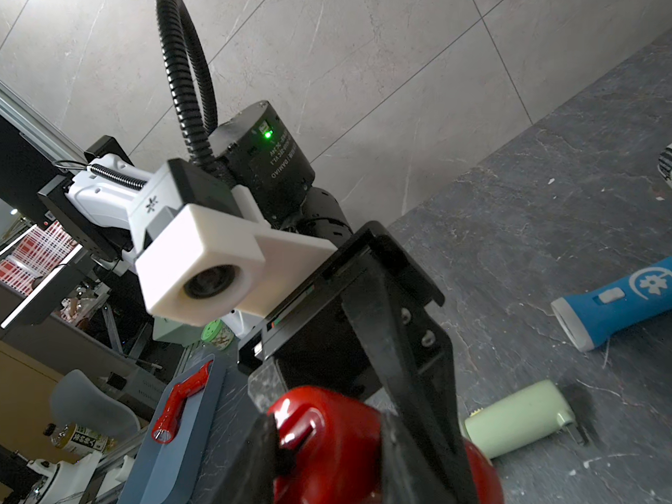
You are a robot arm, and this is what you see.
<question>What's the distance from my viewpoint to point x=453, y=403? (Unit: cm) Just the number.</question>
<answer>15.2</answer>
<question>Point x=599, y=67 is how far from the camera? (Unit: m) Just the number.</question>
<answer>0.609</answer>
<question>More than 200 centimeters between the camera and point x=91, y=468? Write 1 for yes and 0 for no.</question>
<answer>0</answer>
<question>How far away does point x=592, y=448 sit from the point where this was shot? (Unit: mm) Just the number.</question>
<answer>298</answer>
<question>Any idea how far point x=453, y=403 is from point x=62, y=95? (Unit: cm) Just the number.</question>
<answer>79.1</answer>
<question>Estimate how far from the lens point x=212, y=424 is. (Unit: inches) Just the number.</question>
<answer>26.9</answer>
